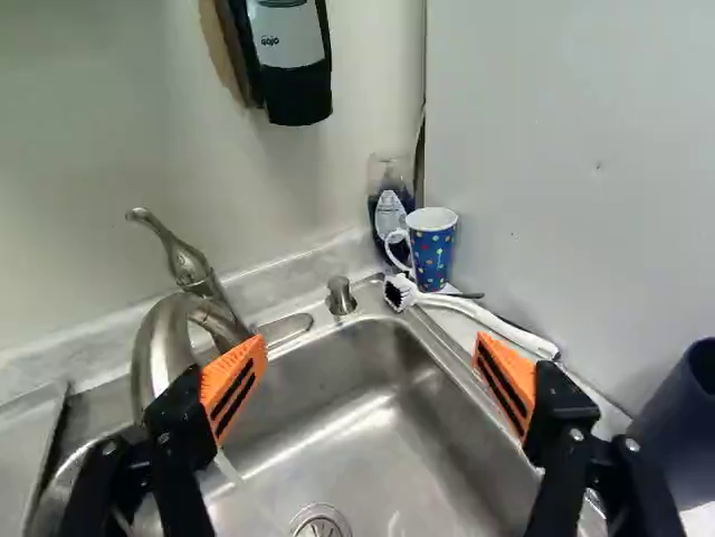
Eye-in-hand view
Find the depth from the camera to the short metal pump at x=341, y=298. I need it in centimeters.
48.6
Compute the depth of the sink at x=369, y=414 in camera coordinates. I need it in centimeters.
54.3
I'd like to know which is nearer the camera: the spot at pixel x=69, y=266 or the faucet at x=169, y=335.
faucet at x=169, y=335
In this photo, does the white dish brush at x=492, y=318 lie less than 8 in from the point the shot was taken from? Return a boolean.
false
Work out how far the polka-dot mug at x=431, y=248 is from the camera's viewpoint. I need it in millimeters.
452
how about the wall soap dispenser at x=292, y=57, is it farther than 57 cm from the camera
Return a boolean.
false
